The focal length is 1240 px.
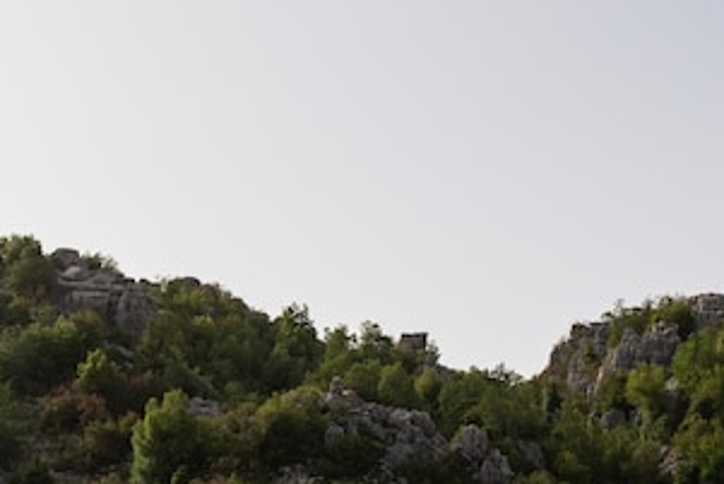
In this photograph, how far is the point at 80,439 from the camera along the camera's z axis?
7144cm

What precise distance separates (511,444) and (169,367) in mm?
21841

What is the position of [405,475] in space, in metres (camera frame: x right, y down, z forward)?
(2.36, 12.97, 70.20)

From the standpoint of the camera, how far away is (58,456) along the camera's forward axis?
7030 cm

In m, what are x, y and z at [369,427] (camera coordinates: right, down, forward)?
(0.37, 10.73, 72.87)

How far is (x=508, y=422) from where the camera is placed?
264 feet

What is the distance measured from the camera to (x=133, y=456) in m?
69.3

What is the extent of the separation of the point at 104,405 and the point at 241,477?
1146cm

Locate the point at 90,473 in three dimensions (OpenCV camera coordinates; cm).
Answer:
(-1510, 1282, 6901)

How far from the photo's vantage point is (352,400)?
74.8m

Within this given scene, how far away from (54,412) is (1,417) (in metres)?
4.54

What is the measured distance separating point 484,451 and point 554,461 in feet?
22.1

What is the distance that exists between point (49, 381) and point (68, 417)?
216 inches

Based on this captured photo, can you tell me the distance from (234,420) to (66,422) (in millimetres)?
10260

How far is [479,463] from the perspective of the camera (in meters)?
72.1

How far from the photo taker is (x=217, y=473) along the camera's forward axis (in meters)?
66.9

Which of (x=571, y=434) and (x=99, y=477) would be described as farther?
(x=571, y=434)

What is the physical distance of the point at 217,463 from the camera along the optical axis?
67314 mm
